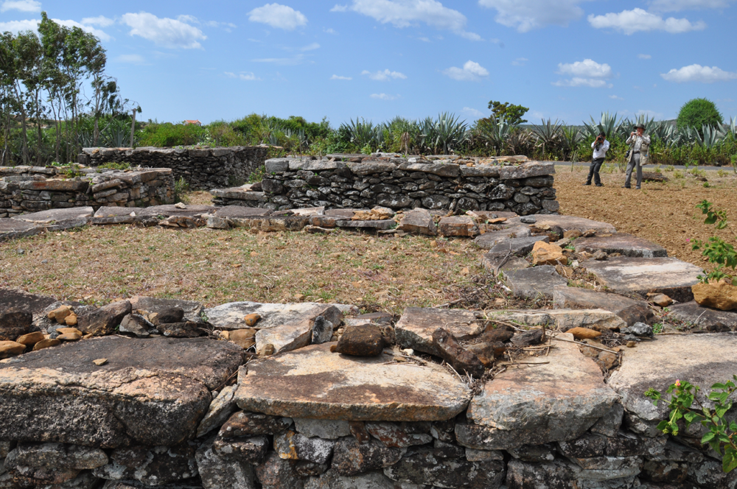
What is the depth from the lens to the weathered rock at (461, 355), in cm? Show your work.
Opposite edges: (432, 333), (481, 376)
Actual size parallel to the image plane ≈ 31.1 cm
Apparent size = √((481 − 432)² + (376 − 333)²) = 65 px
Focal length ≈ 500 px
Depth = focal length × actual size ÷ apparent size = 500 × 31.1 ÷ 65 = 239.2 cm
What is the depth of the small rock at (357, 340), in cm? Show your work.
Opposite edges: (337, 342), (384, 342)
Actual size parallel to the image plane ≈ 23.5 cm
Apparent size = 384 − 337 = 47 px
Depth = focal length × actual size ÷ apparent size = 500 × 23.5 ÷ 47 = 250.0 cm
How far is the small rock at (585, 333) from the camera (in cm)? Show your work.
Opposite edges: (566, 331), (600, 335)
Actual size parallel to the image plane ≈ 18.7 cm
Apparent size = √((600 − 566)² + (335 − 331)²) = 34 px
Depth = focal length × actual size ÷ apparent size = 500 × 18.7 ÷ 34 = 275.0 cm
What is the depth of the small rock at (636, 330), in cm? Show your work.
Opposite edges: (620, 329), (653, 333)
Actual size parallel to the image plane ≈ 18.1 cm
Apparent size = √((653 − 620)² + (333 − 329)²) = 33 px
Depth = focal length × actual size ÷ apparent size = 500 × 18.1 ÷ 33 = 274.2 cm
